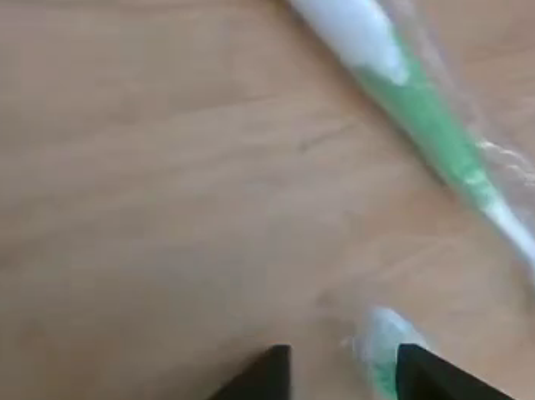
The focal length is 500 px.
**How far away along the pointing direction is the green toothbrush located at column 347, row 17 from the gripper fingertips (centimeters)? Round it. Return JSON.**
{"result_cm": 3}

